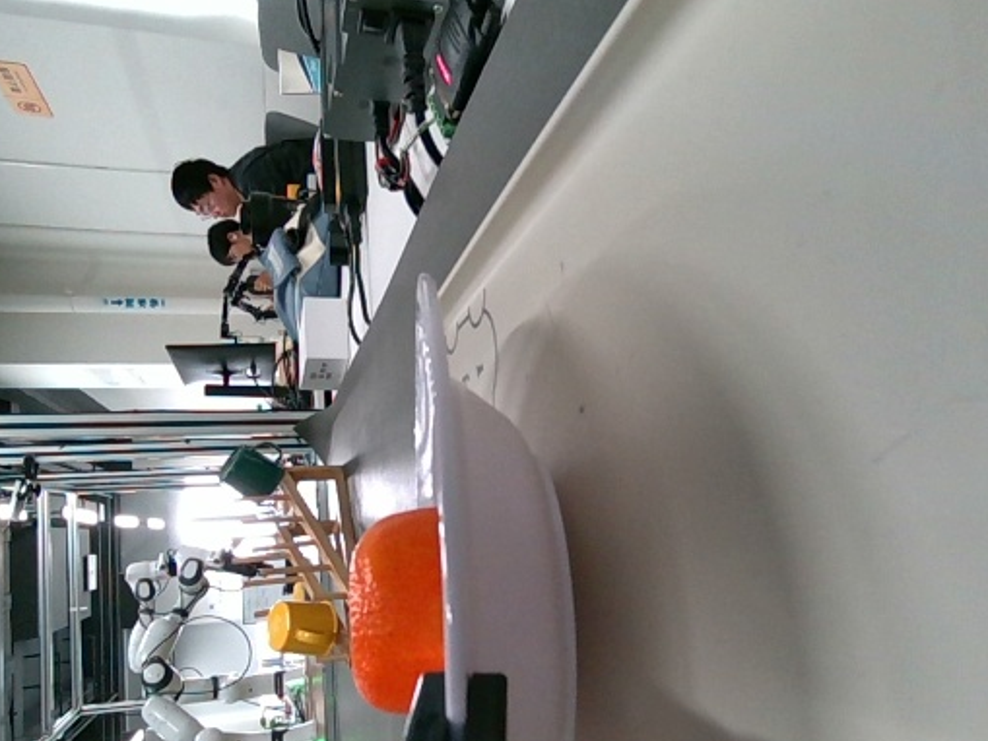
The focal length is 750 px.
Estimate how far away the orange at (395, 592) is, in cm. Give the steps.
Physical span: about 5.8 cm
Opposite edges: (395, 515), (395, 712)
Span in the image = 712 - 515 = 197 px
Depth = focal length * physical span / span in the image = 750 * 5.8 / 197 = 22.1 cm
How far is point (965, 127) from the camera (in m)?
0.097
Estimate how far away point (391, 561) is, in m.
0.218
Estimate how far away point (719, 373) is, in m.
0.153
